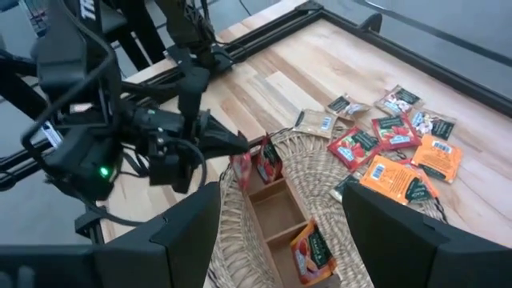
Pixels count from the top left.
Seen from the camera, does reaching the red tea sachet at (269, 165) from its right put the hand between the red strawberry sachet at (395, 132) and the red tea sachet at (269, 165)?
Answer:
Yes.
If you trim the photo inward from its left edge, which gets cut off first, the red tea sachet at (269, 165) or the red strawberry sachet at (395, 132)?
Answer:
The red tea sachet.
